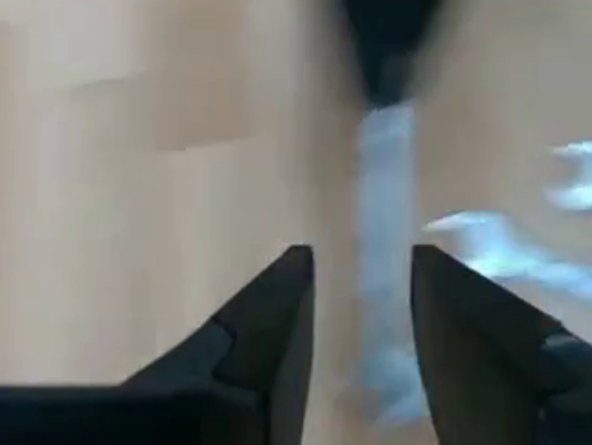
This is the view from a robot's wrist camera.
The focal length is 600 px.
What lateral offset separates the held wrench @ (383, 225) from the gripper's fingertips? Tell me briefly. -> The TCP must translate sideways to align with the held wrench @ (383, 225), by 0.7 in right.
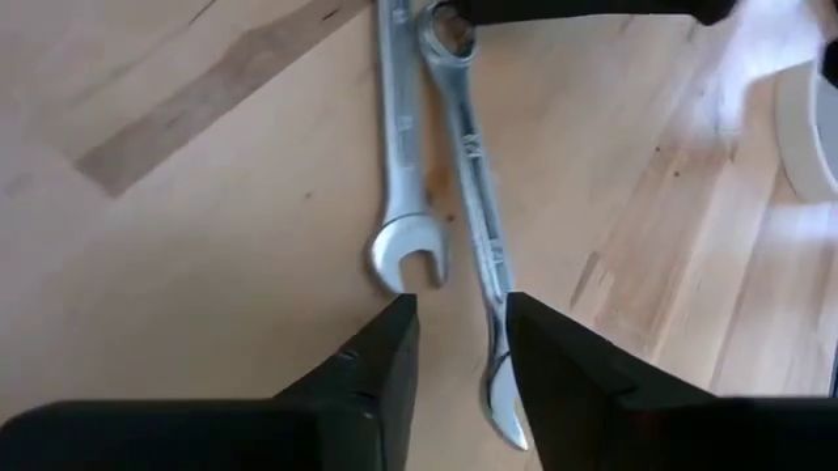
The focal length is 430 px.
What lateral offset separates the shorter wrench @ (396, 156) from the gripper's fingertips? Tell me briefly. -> The TCP must translate sideways to align with the shorter wrench @ (396, 156), by 0.7 in left.
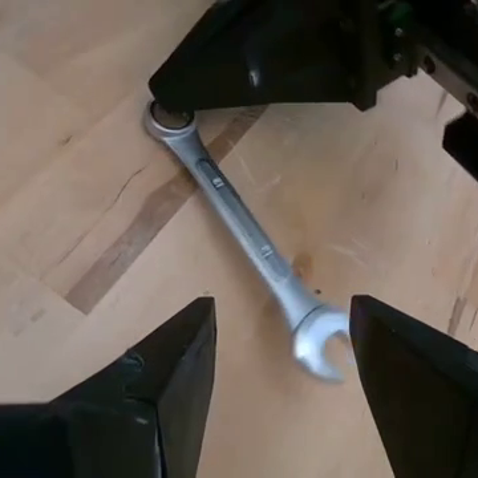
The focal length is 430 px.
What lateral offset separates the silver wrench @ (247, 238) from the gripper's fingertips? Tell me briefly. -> The TCP must translate sideways to align with the silver wrench @ (247, 238), by 0.4 in left.
